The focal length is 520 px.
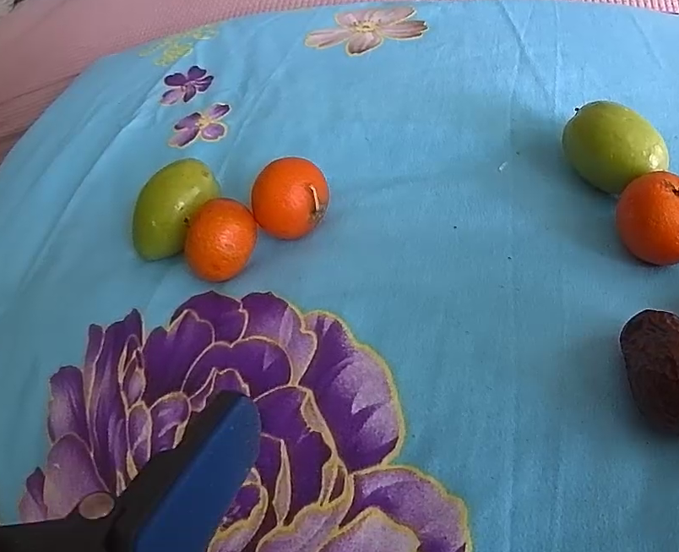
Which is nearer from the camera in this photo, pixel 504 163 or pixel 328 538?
pixel 328 538

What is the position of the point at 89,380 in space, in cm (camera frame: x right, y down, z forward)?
(-11.1, 4.5, 20.3)

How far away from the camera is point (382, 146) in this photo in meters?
0.259

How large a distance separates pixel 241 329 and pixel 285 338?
2.0cm

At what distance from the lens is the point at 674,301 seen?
0.538 feet

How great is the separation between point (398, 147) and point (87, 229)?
180 mm

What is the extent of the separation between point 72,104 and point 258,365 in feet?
1.084

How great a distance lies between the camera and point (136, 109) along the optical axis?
344 mm

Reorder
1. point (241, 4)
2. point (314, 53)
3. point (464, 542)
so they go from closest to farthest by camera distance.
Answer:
point (464, 542) → point (314, 53) → point (241, 4)

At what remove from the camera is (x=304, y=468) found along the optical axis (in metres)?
0.161

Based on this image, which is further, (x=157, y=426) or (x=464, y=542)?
(x=157, y=426)

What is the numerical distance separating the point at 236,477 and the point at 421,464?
7.0cm

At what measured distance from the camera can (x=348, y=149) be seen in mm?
264

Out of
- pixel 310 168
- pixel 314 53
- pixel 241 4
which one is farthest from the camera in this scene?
pixel 241 4

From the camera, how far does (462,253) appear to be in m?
0.205

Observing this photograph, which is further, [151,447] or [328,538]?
[151,447]

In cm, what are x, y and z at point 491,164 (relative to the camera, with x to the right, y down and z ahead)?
(7.2, -5.3, 23.5)

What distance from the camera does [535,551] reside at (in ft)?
0.417

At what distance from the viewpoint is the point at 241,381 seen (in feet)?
0.612

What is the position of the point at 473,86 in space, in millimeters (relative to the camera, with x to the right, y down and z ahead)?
(74, -109, 277)

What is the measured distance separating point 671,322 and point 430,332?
84mm

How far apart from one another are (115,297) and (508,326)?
177mm

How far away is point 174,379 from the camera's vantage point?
195mm
